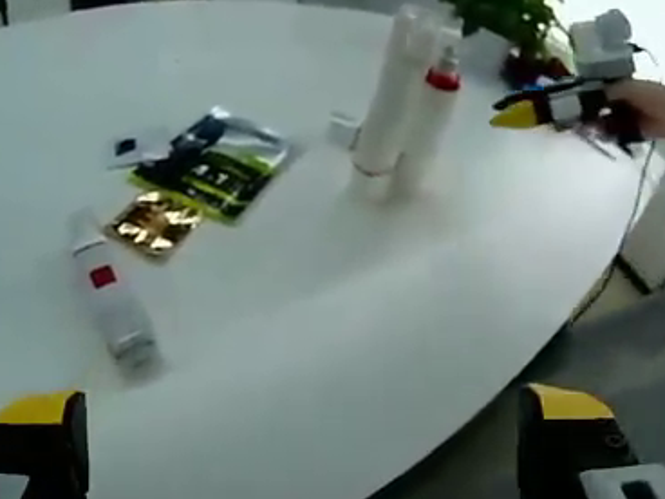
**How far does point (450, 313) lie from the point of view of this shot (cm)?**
The z-distance from the camera to point (450, 313) is 28.9cm.

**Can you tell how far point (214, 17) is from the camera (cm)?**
The depth of point (214, 17) is 76.6cm.

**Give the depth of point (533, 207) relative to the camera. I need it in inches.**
Seen from the camera, point (533, 207) lies at a depth of 17.8in.

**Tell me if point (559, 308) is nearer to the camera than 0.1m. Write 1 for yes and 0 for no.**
0

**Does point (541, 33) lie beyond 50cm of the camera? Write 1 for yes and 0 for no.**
1

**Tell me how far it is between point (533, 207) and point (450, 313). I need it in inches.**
Between point (533, 207) and point (450, 313), the distance is 10.2in.

